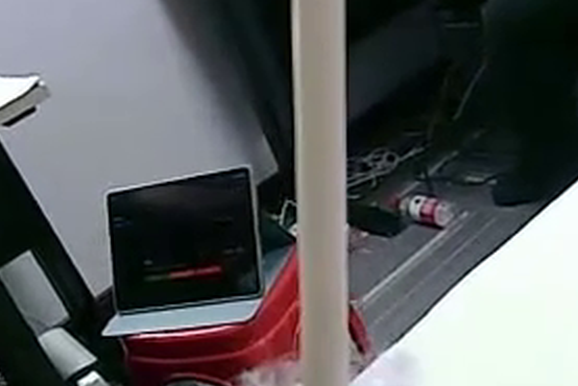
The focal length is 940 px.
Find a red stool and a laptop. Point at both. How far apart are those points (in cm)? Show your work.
Red stool: at (211, 355), depth ≈ 130.7 cm
Laptop: at (184, 236), depth ≈ 135.5 cm
Gap in the image plane ≈ 17.3 cm
Depth gap = 135.5 − 130.7 = 4.8 cm
Straight-line distance = √(gap in the image plane² + depth gap²) = √(17.3² + 4.8²) = 18.0 cm
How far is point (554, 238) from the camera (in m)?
0.661
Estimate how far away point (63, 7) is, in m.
2.031
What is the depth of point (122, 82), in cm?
214.5
